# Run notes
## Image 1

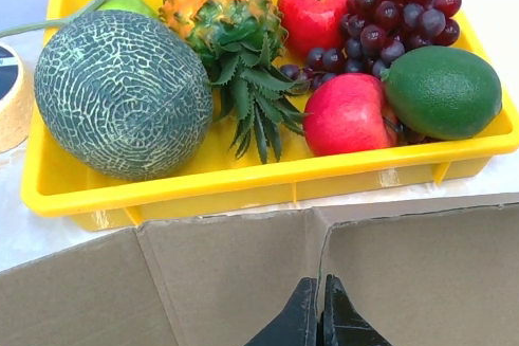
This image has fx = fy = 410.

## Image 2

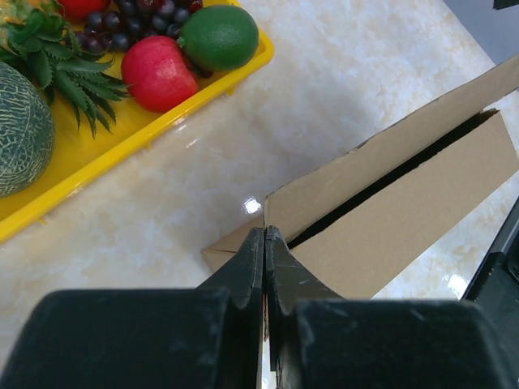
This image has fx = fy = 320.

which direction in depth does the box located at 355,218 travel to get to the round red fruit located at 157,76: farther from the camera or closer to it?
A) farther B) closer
A) farther

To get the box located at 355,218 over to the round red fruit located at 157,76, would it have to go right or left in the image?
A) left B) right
A) left

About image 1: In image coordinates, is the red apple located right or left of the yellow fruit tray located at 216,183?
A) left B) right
B) right

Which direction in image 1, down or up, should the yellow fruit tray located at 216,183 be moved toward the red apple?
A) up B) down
A) up

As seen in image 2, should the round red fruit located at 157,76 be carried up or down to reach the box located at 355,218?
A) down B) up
A) down

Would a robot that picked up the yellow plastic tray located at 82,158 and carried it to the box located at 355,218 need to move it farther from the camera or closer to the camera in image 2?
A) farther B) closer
B) closer

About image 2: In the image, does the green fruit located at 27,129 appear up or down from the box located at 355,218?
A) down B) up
B) up

